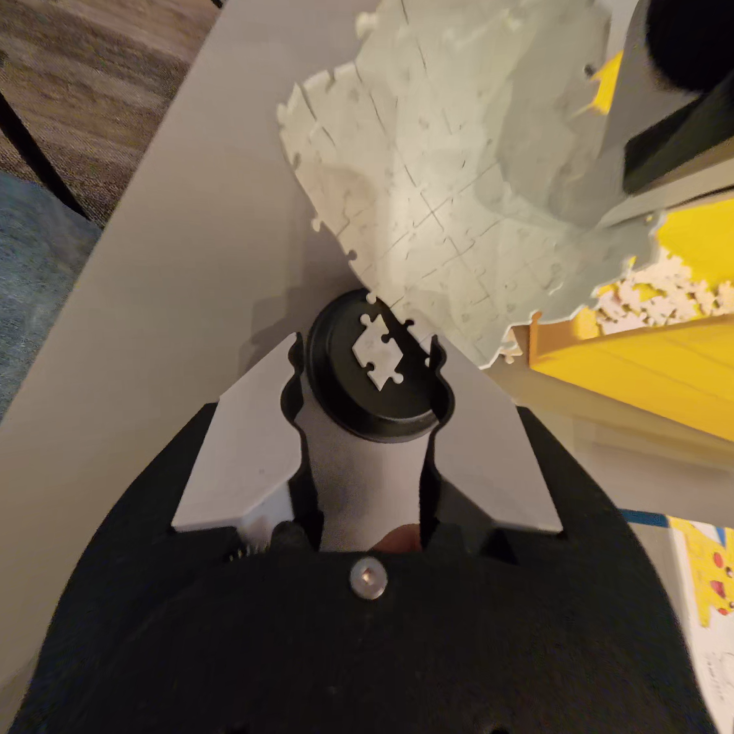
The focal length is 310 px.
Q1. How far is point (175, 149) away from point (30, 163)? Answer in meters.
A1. My estimate is 0.569 meters.

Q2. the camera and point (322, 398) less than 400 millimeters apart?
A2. yes

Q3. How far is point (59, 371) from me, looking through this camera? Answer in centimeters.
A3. About 12.8 centimeters from the camera.

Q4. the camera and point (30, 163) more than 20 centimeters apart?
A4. yes

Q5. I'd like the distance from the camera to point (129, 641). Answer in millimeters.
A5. Its depth is about 43 millimeters.

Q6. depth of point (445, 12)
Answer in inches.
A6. I'd say 3.9 inches.

